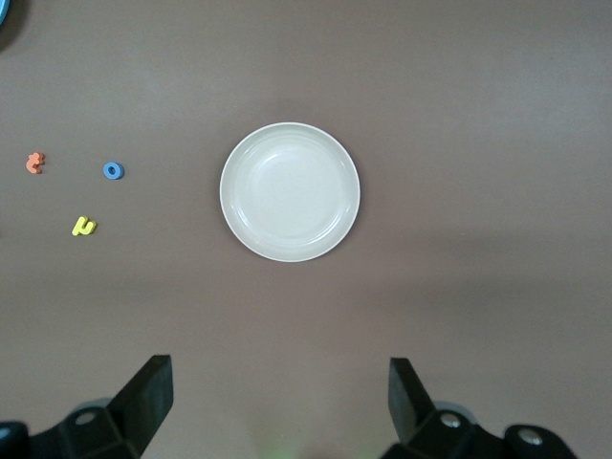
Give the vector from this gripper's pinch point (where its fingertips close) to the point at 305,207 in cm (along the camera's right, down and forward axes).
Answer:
(0.6, -9.4, 38.5)

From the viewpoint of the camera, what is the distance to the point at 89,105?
52.8 centimetres

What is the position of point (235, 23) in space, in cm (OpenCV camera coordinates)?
(-9.9, -28.4, 50.2)

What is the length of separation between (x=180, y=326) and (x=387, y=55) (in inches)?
20.35

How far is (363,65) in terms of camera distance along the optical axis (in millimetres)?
510

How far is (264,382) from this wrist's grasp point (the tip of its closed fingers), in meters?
0.498

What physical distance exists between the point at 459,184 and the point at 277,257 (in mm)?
289

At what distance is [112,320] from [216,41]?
46.2cm

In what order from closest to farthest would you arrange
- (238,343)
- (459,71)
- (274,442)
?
(459,71) → (238,343) → (274,442)

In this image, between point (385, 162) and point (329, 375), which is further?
point (329, 375)

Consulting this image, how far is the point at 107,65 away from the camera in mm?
517

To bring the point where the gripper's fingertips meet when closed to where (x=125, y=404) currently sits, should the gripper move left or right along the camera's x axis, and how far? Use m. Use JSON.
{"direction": "left", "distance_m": 0.046}

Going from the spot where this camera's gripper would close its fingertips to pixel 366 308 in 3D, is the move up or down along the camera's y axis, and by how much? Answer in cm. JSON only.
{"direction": "down", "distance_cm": 6.3}

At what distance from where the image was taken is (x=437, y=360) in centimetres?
60.1

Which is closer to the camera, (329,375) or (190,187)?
(190,187)

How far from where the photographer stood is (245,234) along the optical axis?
21.57 inches

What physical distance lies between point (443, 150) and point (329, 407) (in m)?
0.455

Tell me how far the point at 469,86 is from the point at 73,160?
0.584 metres

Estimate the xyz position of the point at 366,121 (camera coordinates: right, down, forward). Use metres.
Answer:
(0.083, -0.155, 0.526)

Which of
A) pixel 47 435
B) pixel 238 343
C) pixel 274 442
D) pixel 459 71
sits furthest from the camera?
pixel 274 442

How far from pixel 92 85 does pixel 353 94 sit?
1.219 feet

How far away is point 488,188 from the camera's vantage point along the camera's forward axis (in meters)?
0.542

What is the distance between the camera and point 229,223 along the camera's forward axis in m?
0.534

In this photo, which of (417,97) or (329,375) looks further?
(329,375)

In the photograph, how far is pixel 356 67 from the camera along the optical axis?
20.12 inches

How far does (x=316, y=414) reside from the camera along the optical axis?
629mm

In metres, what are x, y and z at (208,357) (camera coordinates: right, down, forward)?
(-0.165, 0.209, 0.611)
